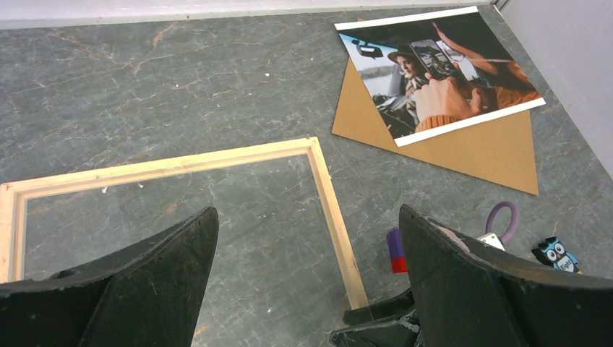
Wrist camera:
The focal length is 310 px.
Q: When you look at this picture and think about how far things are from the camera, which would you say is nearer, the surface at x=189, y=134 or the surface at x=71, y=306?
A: The surface at x=71, y=306
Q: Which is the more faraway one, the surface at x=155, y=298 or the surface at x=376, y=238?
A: The surface at x=376, y=238
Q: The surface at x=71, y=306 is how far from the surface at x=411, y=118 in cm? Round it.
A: 60 cm
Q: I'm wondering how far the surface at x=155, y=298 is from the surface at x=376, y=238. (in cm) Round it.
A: 43 cm
